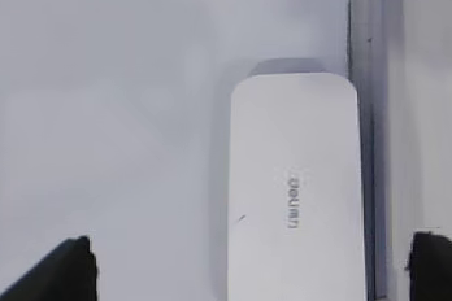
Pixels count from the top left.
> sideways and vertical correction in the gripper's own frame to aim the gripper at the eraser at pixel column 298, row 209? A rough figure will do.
You'd move 2 centimetres right and 7 centimetres down.
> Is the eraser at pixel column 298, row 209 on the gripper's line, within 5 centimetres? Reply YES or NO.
NO.
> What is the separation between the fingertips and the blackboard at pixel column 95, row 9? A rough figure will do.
Estimated at 28 centimetres.
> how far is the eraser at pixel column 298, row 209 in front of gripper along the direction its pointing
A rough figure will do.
Looks like 15 centimetres.
